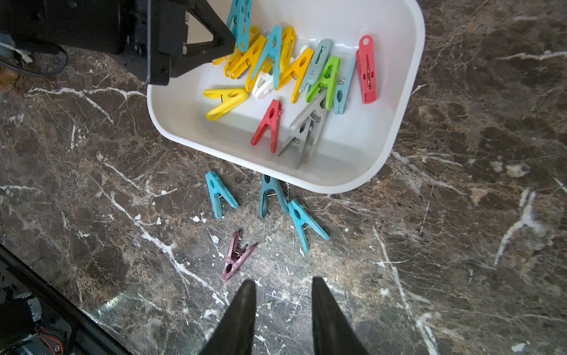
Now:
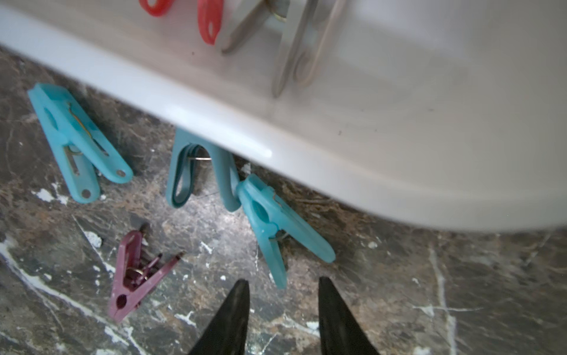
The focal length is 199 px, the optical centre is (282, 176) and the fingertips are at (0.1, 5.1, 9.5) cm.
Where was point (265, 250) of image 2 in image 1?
[299, 235]
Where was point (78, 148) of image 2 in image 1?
[220, 195]
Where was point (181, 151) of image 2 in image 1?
[264, 192]
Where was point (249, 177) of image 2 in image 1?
[292, 200]
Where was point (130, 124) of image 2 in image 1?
[239, 183]
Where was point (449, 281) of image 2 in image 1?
[387, 246]
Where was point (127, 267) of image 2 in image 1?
[232, 250]
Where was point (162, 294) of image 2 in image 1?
[246, 268]
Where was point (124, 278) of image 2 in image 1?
[231, 255]
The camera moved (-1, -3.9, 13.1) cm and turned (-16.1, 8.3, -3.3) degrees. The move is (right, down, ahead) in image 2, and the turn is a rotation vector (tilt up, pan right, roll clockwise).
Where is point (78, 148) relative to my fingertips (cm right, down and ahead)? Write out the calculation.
In image 1: (220, 195)
Lens distortion: small
Without the rotation = (220, 195) rotated by (16.1, -8.3, 3.3) degrees = (186, 133)
Shift in x = 186 - 78 = 108 px
Pixels from centre = 186 - 282 = -96 px
Depth = (focal length · move right - pixels from centre · move ahead) / shift = (199 · (-1) - (-96) · 13.1) / 108 = (-199 - (-1257.6)) / 108 = 1058.6 / 108 = 9.8 cm
Right of the camera = (x - centre x) · depth / focal length = (78 - 282) · 9.8 / 199 = -10.0 cm
Down from the camera = (y - centre y) · depth / focal length = (148 - 176) · 9.8 / 199 = -1.4 cm
From the fingertips = (right, down, depth) - fingertips = (-10.0, -1.4, 9.8) - (0.1, 5.1, 9.5) = (-10.1, -6.5, 0.3) cm
If I closed now, would that point be between the fingertips? no
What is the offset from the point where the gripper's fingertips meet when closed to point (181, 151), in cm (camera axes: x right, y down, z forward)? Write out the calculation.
In image 1: (264, 192)
Lens distortion: small
Without the rotation = (264, 192) rotated by (16.1, -8.3, 3.3) degrees = (234, 133)
Shift in x = 234 - 181 = 53 px
Pixels from centre = 234 - 282 = -48 px
Depth = (focal length · move right - pixels from centre · move ahead) / shift = (199 · (-1) - (-48) · 13.1) / 53 = (-199 - (-628.8)) / 53 = 429.8 / 53 = 8.1 cm
Right of the camera = (x - centre x) · depth / focal length = (181 - 282) · 8.1 / 199 = -4.1 cm
Down from the camera = (y - centre y) · depth / focal length = (151 - 176) · 8.1 / 199 = -1.0 cm
From the fingertips = (right, down, depth) - fingertips = (-4.1, -1.0, 8.1) - (0.1, 5.1, 9.5) = (-4.2, -6.1, -1.4) cm
If I closed now, would that point be between the fingertips? no
